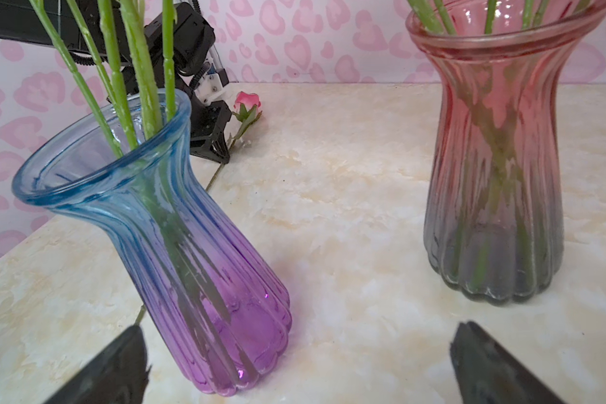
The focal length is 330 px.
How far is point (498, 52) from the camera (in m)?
0.154
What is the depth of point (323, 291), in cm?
32.4
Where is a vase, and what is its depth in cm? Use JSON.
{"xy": [212, 293], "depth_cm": 22.3}
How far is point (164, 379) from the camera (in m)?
0.302
